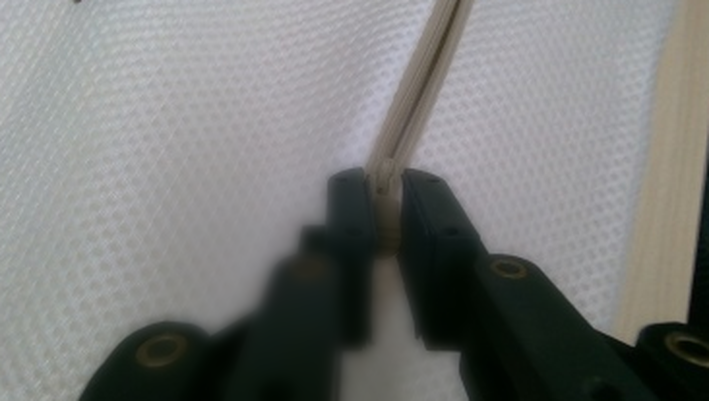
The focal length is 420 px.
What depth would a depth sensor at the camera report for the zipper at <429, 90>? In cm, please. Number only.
14.3

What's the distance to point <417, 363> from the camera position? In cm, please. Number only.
12.3

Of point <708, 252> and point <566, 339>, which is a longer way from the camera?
point <708, 252>

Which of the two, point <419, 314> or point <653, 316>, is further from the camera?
point <653, 316>

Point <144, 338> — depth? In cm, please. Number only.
6.1

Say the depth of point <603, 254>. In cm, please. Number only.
13.7

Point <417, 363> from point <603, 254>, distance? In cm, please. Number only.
7.2

